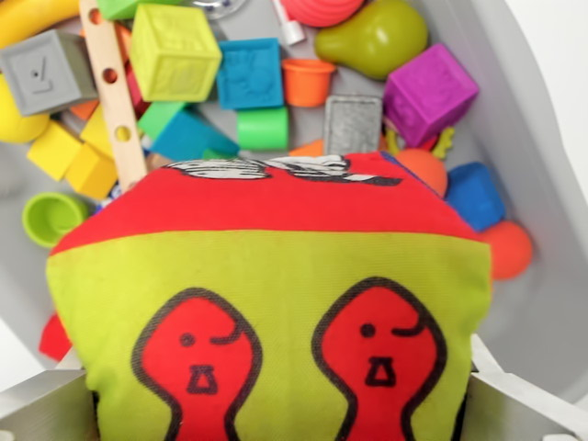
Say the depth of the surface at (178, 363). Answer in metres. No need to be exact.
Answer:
0.08
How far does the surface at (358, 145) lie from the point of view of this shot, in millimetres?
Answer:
419
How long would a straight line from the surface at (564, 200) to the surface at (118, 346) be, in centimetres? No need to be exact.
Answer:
39
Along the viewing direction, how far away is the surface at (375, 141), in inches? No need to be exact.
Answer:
16
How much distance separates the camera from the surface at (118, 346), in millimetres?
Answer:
77
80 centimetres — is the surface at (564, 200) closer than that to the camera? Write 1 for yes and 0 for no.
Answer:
1
